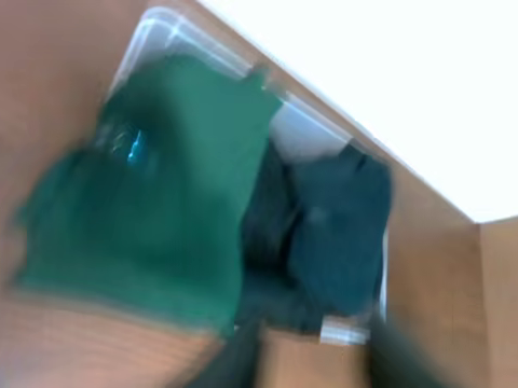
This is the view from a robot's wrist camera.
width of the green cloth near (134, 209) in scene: 15.2 cm
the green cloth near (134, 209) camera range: 26.6 cm
